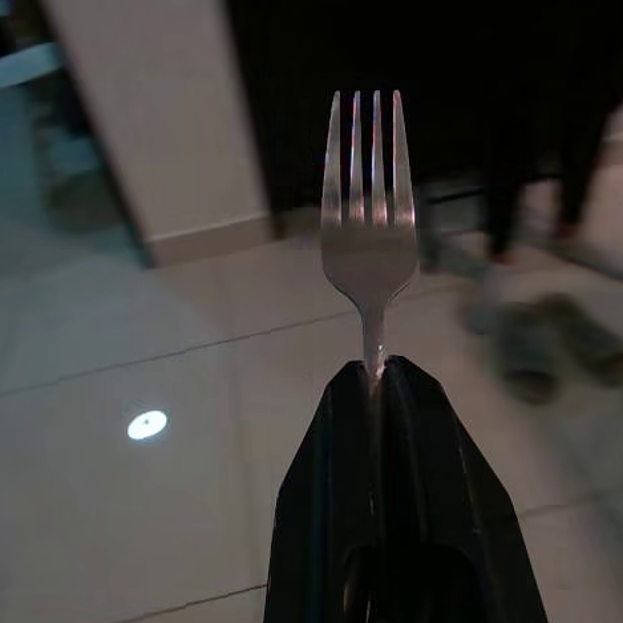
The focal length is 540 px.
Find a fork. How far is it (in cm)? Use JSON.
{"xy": [368, 243], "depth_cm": 12.3}
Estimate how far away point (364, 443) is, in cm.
7.5
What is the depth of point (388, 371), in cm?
9.5
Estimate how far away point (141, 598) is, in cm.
82.5
